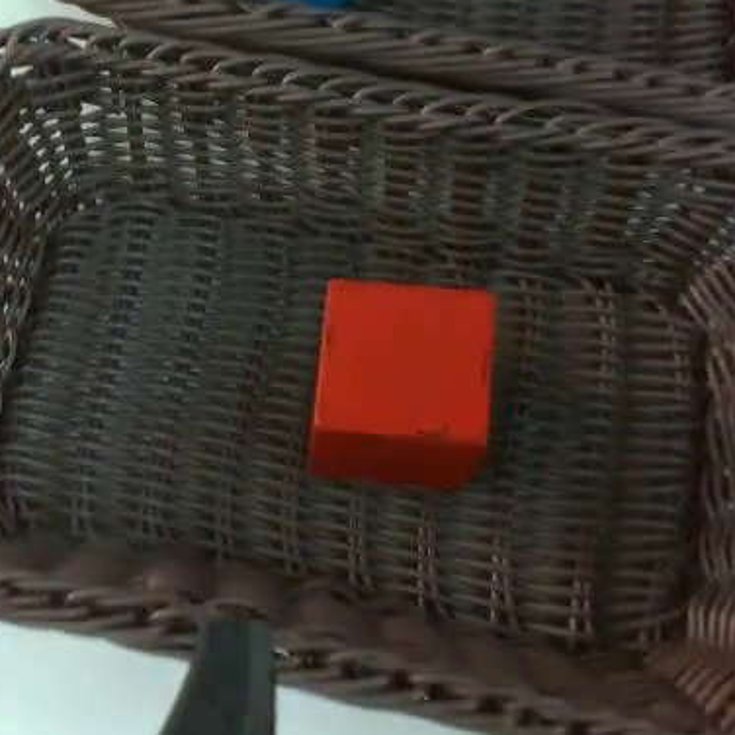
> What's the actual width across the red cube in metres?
0.050
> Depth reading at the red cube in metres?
0.341
